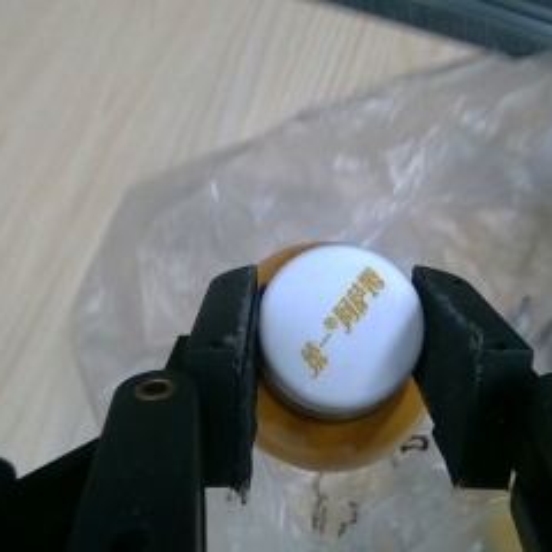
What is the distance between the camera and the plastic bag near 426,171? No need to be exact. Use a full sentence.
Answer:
The plastic bag near 426,171 sits 30 cm from the camera.
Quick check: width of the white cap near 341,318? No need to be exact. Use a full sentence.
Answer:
To fit around the white cap near 341,318, the fingers should spread 3 cm.
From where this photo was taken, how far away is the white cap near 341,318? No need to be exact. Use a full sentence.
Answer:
The distance from the camera to the white cap near 341,318 is 9 cm.
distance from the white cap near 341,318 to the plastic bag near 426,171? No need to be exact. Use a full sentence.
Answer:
The 3D distance between the white cap near 341,318 and the plastic bag near 426,171 comes to 24 cm.
